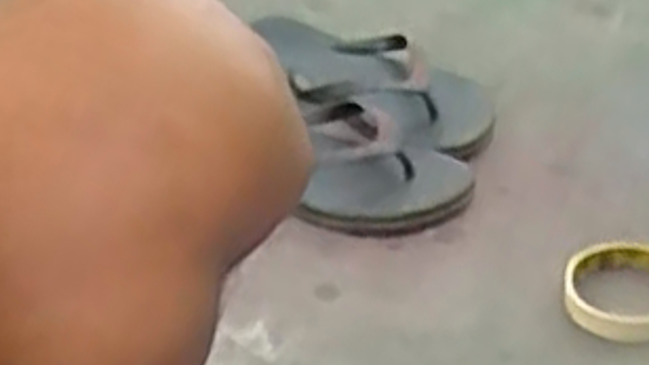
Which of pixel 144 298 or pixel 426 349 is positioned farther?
pixel 426 349

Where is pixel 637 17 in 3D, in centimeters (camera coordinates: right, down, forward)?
(26.9, -14.1, 118.0)

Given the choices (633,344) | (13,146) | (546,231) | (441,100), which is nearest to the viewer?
(13,146)

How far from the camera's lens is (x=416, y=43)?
117.7 centimetres

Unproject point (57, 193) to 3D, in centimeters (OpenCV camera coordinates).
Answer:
(-8.4, 0.3, 43.2)

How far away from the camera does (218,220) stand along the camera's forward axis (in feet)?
1.496

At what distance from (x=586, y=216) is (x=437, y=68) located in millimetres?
221

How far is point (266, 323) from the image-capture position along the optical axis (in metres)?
0.928

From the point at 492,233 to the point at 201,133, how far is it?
56.7cm

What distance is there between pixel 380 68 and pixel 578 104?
17.7 centimetres

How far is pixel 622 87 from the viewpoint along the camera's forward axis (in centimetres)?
109.7

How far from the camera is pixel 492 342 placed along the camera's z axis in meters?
0.901

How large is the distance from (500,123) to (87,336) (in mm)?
673

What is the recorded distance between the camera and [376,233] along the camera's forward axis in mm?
993

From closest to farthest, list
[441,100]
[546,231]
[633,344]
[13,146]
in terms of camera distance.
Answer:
[13,146] → [633,344] → [546,231] → [441,100]

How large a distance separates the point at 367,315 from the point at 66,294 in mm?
512

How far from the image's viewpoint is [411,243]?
97.9 cm

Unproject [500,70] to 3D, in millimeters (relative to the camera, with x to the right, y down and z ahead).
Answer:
(145, -92, 1130)

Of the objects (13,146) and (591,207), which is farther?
(591,207)

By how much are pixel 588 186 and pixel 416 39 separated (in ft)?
0.827

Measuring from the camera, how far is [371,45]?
118.8 centimetres

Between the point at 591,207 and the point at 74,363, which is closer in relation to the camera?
the point at 74,363

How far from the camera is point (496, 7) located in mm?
1226
